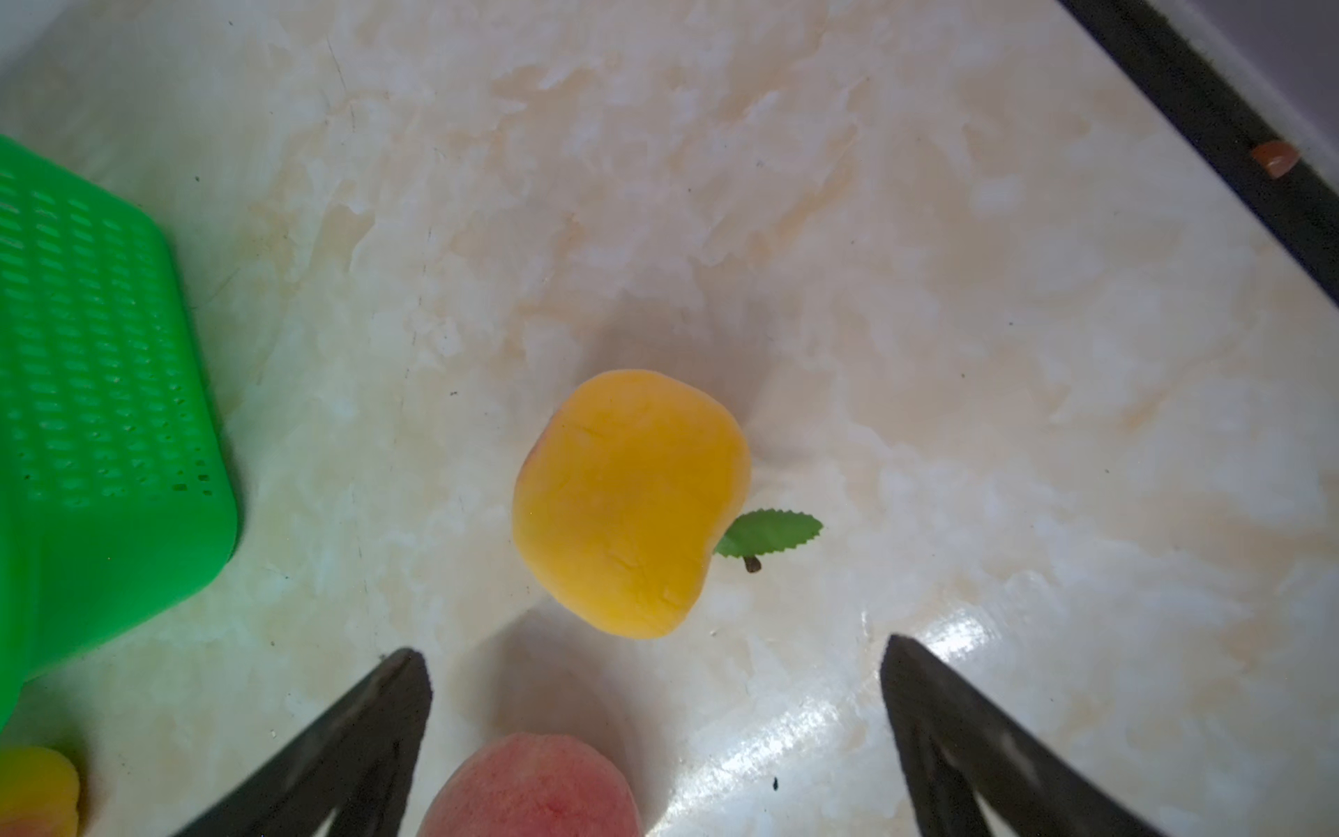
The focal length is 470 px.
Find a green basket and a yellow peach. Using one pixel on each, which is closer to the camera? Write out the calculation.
Green basket: pixel (118, 507), depth ≈ 18.0 cm
Yellow peach: pixel (634, 472), depth ≈ 12.7 cm
Comparison: 12.7 < 18.0
Closer to the camera: yellow peach
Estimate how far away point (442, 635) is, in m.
0.217
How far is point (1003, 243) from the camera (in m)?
0.177
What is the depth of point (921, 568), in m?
0.178
